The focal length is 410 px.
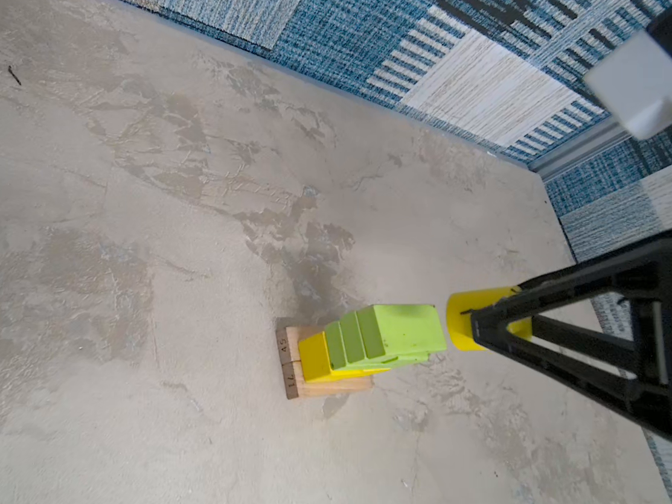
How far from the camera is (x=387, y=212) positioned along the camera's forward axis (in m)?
0.478

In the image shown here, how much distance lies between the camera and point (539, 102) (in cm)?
70.0

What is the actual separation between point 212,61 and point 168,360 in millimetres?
282

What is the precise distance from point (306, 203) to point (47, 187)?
0.744 ft

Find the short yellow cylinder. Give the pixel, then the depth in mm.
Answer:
(464, 319), 236 mm

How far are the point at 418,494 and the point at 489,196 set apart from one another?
0.424 meters

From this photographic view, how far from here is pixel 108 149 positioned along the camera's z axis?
27.9 cm

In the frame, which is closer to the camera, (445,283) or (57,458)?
(57,458)

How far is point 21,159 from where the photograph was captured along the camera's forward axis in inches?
9.18

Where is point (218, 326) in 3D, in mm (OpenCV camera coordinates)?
(-87, 51, 285)

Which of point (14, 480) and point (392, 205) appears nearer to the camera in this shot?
point (14, 480)

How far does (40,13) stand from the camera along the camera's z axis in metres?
0.286

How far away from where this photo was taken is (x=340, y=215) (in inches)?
16.69

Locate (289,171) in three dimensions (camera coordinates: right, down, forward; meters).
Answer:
(-0.049, -0.074, 0.402)

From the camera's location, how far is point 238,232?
1.083 ft

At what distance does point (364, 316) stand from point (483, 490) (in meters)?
0.242

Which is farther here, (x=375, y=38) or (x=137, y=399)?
(x=375, y=38)

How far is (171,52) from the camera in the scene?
0.362 m
